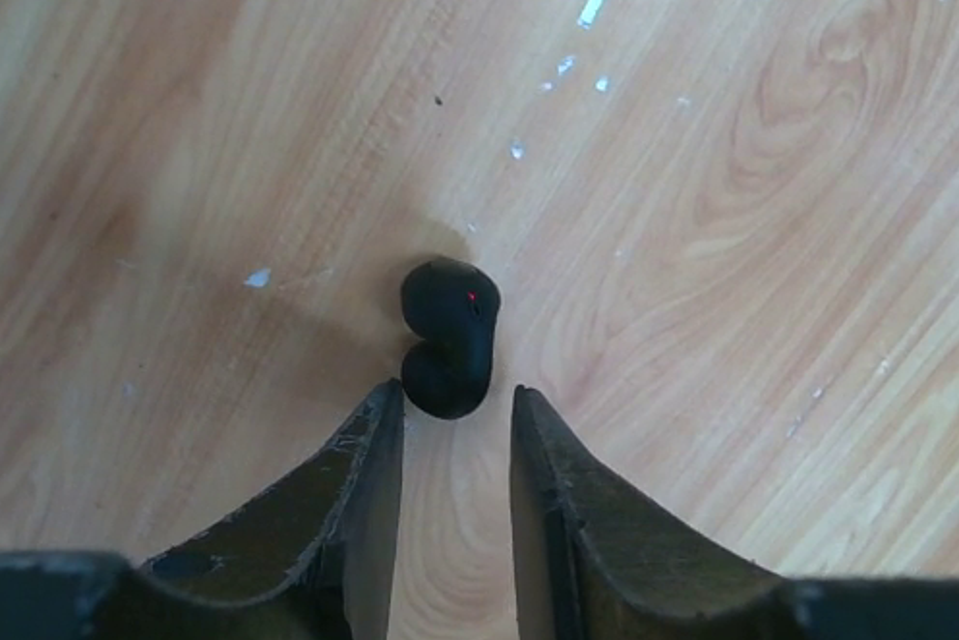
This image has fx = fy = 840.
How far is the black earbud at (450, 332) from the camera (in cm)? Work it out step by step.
True span ≈ 2.8 cm
Edge pixels: (450, 260), (450, 418)
Apparent span = 418 - 260 = 158 px
Depth = focal length · true span / apparent span = 840 · 2.8 / 158 = 14.9 cm
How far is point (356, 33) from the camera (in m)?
0.126
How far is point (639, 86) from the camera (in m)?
0.142
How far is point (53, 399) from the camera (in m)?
0.135
